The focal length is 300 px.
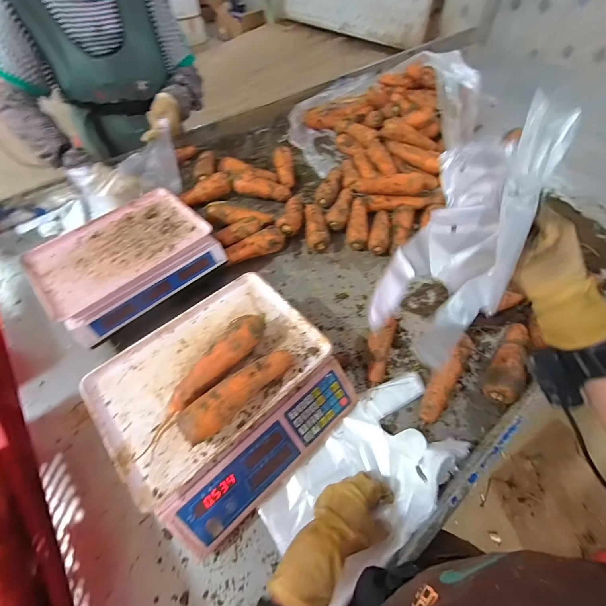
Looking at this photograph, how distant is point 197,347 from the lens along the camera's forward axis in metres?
0.50

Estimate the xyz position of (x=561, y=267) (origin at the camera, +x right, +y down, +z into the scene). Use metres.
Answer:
(0.291, -0.040, 0.335)

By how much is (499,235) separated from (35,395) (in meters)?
0.83

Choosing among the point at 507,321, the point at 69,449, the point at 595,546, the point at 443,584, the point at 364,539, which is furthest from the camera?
the point at 595,546

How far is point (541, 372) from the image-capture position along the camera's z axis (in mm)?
341

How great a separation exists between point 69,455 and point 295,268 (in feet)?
1.91

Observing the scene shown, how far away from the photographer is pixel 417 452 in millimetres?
488

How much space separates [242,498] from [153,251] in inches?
19.59

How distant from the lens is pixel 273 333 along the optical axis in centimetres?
51.3

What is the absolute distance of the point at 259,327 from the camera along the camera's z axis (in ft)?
1.52

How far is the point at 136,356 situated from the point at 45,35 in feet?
2.87

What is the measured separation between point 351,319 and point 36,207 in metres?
1.00

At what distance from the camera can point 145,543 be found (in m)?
0.45

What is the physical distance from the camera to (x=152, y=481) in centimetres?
38.6

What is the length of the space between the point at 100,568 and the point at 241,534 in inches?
8.23

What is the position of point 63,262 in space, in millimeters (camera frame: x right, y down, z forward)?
(-502, -85, 622)

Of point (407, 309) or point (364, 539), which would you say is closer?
point (364, 539)

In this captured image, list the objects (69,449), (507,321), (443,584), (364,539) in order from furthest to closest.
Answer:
(507,321) > (69,449) > (364,539) > (443,584)

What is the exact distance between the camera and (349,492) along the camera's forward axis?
0.41 m

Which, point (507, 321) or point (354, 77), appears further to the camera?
point (354, 77)

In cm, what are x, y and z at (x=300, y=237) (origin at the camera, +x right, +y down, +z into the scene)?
(-0.6, -18.0, 81.6)

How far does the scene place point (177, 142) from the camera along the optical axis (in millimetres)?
1077

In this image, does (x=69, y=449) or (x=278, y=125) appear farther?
(x=278, y=125)
